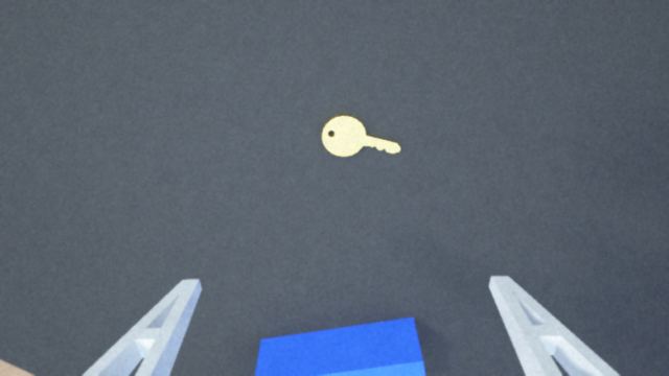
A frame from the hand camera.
Relative to the gripper's fingertips, the key is positioned 0.5 centimeters to the right, 0.6 centimeters up and 10.2 centimeters forward.
With the gripper as reference, the spot at [160, 167] sits to the left.
Given the block and the spot at [388, 106], the closer one to the gripper is the spot at [388, 106].
The lateral correction needed for the spot at [569, 14] is to the right.
Ignoring sideways offset, the spot at [160, 167] is ahead of the fingertips along the approach axis by 10.4 centimeters.
